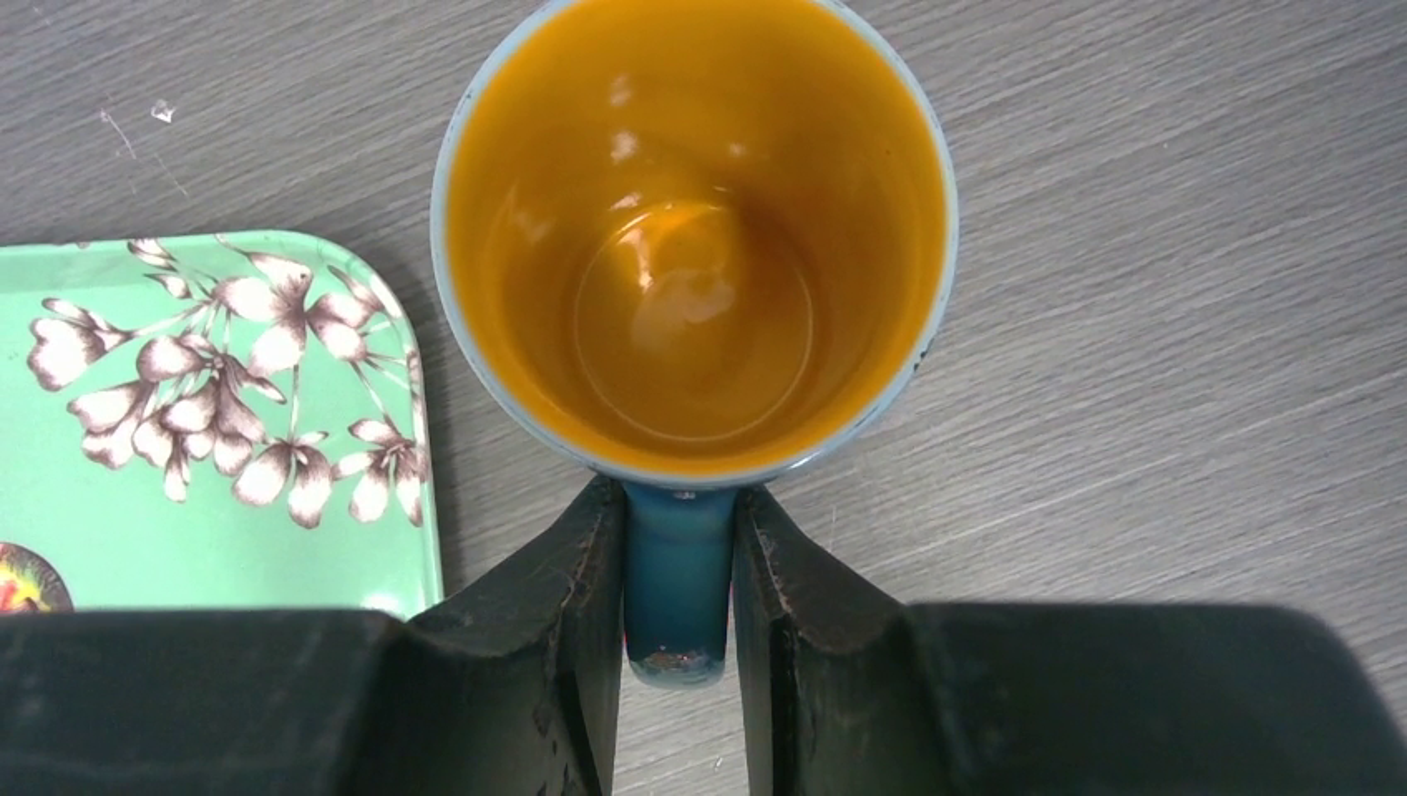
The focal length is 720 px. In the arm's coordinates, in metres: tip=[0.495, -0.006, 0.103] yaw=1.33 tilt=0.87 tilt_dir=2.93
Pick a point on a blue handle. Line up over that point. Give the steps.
Blue handle: at (676, 521)
Spot straight below the gripper: (680, 493)
Error right in the picture ≈ 0.000 m
Error up in the picture ≈ -0.002 m
Picture right, in the arm's axes = (cos(yaw), sin(yaw)) = (cos(1.33), sin(1.33)) = (0.238, 0.971)
Picture up, in the arm's axes = (-sin(yaw), cos(yaw)) = (-0.971, 0.238)
Move = error right * picture right + error up * picture up = 0.000 * (0.238, 0.971) + (-0.002) * (-0.971, 0.238) = (0.002, 0.000) m
Target = tip + move = (0.495, -0.006) + (0.002, 0.000) = (0.497, -0.006) m
Length of the move = sqrt(0.002^2 + 0.000^2) = 0.002 m
Lined up before the move (within 0.02 m)? 0.002 < 0.02, so yes
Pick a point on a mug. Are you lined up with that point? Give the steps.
Mug: at (696, 198)
Spot straight below the gripper: (680, 493)
Error right in the picture ≈ 0.004 m
Error up in the picture ≈ 0.061 m
Picture right, in the arm's axes = (cos(yaw), sin(yaw)) = (cos(1.33), sin(1.33)) = (0.238, 0.971)
Picture up, in the arm's axes = (-sin(yaw), cos(yaw)) = (-0.971, 0.238)
Move = error right * picture right + error up * picture up = 0.004 * (0.238, 0.971) + 0.061 * (-0.971, 0.238) = (-0.058, 0.018) m
Target = tip + move = (0.495, -0.006) + (-0.058, 0.018) = (0.437, 0.012) m
Length of the move = sqrt((-0.058)^2 + 0.018^2) = 0.061 m
Lined up (within 0.02 m)? 0.061 >= 0.02, so no
